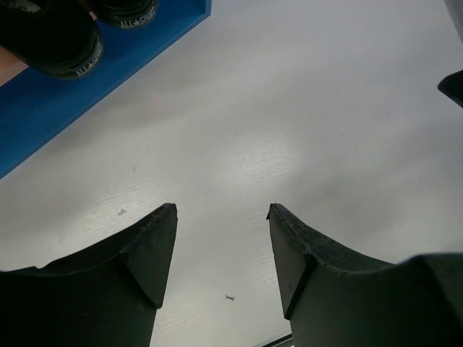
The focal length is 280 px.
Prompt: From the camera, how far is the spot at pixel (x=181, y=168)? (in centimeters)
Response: 39.7 cm

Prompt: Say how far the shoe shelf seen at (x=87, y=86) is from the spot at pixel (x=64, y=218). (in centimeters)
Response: 18.0 cm

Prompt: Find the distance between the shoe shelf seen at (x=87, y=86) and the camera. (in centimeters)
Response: 38.6 cm

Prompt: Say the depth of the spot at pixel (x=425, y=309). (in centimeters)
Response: 3.5 cm

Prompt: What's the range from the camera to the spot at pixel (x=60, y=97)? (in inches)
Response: 14.9 in

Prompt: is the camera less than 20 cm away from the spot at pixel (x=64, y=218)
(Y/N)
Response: N

